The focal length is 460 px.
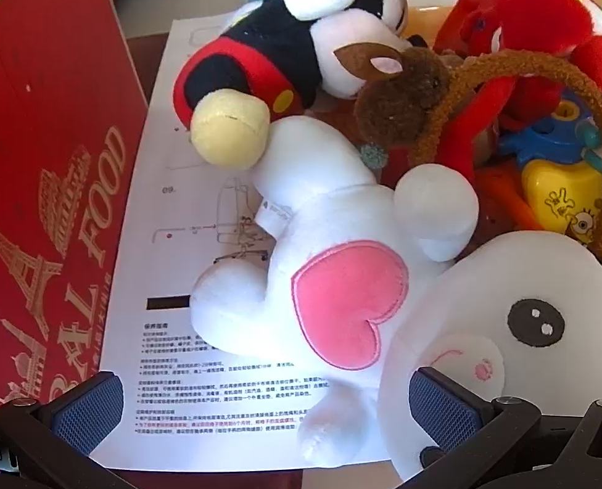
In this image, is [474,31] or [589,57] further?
[474,31]

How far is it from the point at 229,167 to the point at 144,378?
0.153 m

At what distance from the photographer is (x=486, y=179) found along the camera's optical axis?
289 millimetres

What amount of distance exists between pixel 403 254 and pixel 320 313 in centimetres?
4.9

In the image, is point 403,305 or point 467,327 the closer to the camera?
point 467,327

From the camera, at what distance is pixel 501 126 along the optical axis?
295mm

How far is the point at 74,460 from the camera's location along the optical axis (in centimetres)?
6.8

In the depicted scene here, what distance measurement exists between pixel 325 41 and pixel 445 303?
171 millimetres

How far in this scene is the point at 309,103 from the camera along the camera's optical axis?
293mm

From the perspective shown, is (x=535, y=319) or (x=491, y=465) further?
(x=535, y=319)

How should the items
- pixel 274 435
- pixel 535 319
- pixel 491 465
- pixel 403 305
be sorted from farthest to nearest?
pixel 274 435, pixel 403 305, pixel 535 319, pixel 491 465

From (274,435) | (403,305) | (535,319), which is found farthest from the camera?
(274,435)

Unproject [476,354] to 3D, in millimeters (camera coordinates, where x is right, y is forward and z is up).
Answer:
(67, 164, -41)

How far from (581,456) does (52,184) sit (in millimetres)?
288

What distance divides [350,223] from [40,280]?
6.90 inches

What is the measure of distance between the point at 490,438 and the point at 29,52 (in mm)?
280

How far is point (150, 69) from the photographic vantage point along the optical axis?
1.855 feet

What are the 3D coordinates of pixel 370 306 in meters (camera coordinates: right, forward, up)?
(0.033, 0.217, -0.029)

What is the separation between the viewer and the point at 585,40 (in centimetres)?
20.2

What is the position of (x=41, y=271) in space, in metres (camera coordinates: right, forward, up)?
(-0.149, 0.236, -0.015)

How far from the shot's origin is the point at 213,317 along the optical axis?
273 millimetres

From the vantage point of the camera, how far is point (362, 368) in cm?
22.4

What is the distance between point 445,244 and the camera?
206mm
